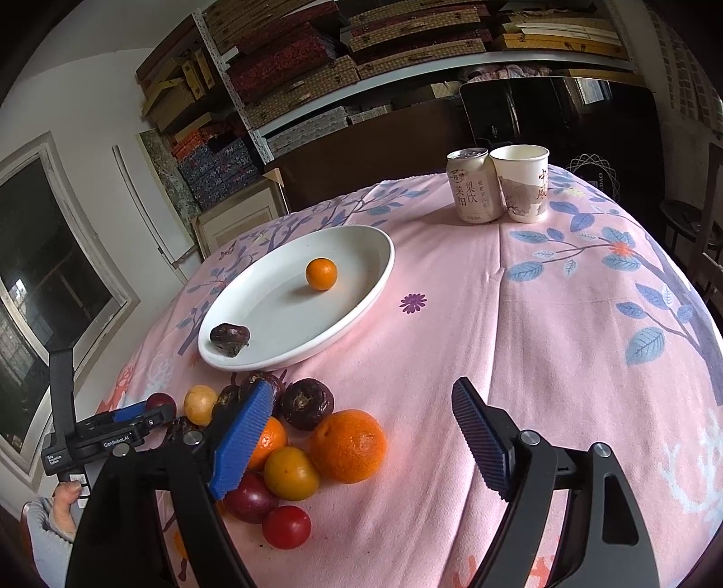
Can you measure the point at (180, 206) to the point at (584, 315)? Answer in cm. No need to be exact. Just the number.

180

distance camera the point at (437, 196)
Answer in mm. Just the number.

428

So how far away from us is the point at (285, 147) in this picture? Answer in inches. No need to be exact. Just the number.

44

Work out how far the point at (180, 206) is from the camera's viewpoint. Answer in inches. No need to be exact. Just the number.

51

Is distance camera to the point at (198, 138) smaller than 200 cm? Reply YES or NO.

YES

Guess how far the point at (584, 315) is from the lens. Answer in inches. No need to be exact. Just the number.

6

